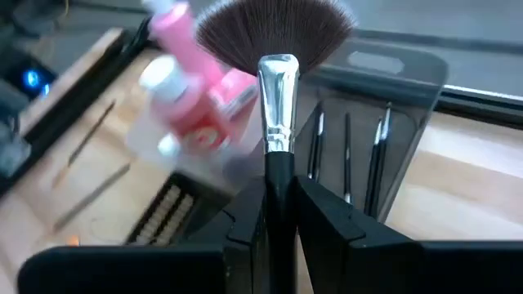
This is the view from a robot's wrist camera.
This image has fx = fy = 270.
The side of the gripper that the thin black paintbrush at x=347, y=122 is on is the right.
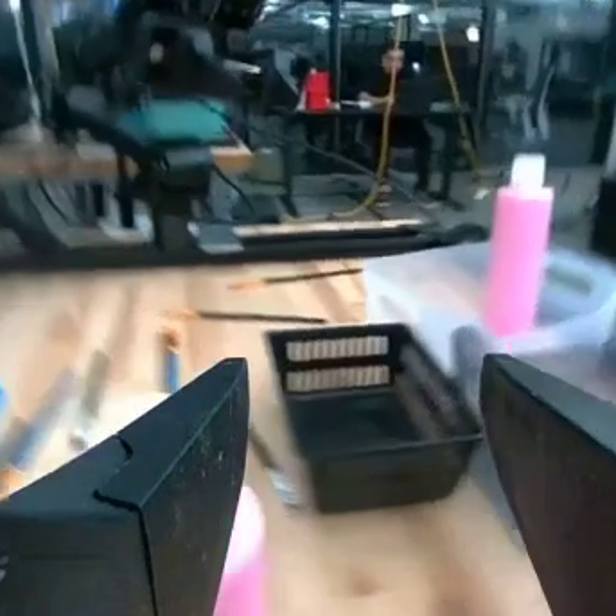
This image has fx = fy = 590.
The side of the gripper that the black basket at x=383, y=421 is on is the right.
